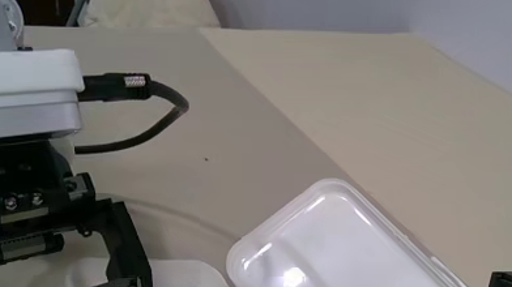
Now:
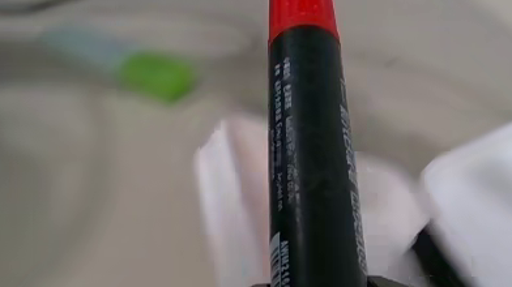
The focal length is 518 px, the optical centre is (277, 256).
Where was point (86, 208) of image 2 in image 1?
out of view
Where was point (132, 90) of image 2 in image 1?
out of view
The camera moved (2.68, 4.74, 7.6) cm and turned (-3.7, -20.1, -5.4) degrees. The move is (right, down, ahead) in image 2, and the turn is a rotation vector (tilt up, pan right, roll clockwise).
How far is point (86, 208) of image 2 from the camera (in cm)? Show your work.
Match in image 1: out of view, so can't triangulate
Depth by eye ≈ 22.8 cm
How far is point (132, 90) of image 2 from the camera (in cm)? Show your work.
Match in image 1: out of view, so can't triangulate
Depth by eye ≈ 29.6 cm
